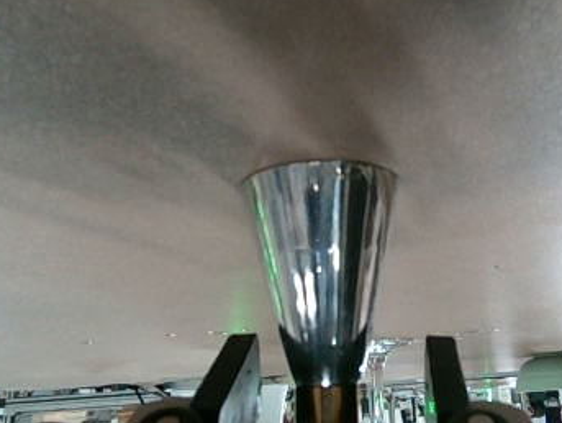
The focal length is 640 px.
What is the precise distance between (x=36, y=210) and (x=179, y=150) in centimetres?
5.9

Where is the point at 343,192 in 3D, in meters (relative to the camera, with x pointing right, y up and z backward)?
(0.015, 0.005, -0.149)

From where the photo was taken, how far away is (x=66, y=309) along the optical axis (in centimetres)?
33.8

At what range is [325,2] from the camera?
8.6cm

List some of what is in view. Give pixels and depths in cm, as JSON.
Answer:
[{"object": "shiny metal cone-shaped cup", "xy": [321, 246], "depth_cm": 15.1}]

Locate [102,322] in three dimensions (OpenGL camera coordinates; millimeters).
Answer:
(-100, -62, -389)

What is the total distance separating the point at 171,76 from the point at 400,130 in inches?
1.90

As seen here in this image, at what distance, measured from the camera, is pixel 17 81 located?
109 mm

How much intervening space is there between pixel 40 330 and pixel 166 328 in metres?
0.072

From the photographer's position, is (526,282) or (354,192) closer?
(354,192)

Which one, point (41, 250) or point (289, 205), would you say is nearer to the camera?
point (289, 205)

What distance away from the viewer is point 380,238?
160mm

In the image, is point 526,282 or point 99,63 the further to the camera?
point 526,282

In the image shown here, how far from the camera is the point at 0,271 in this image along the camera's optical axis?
0.249 m

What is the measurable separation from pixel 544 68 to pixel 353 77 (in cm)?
3.3

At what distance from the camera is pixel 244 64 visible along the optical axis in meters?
0.103

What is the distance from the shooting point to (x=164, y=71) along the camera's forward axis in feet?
0.346

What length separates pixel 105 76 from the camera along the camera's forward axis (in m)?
0.107
